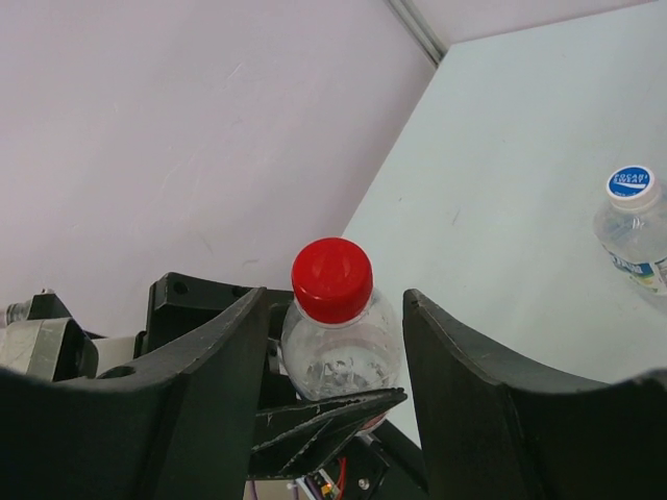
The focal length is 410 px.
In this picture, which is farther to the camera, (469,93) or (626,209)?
(469,93)

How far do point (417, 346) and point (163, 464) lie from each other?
78mm

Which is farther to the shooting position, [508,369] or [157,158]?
[157,158]

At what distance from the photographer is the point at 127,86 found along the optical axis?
615mm

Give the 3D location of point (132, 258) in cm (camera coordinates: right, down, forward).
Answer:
(-34.6, 1.1, 68.2)

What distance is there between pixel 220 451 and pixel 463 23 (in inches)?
36.08

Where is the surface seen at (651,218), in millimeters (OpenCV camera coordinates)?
(227, -25, 291)

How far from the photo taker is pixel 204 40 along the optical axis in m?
0.656

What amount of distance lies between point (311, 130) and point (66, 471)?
79.9 centimetres

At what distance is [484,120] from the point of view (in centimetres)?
69.8

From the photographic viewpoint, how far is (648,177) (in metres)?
0.278

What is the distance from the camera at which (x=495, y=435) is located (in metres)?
0.063

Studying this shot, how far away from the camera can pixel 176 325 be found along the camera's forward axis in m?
0.220

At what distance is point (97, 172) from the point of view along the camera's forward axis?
62.3cm

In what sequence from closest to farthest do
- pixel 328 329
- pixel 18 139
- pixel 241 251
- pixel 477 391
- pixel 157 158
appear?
pixel 477 391
pixel 328 329
pixel 18 139
pixel 157 158
pixel 241 251

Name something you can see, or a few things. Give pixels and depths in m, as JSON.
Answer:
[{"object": "blue-and-white cap", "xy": [630, 184], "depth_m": 0.284}, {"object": "red cap", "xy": [331, 279], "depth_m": 0.154}]

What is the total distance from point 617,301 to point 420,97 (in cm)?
64.6

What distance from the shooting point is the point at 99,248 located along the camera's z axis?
0.651 meters
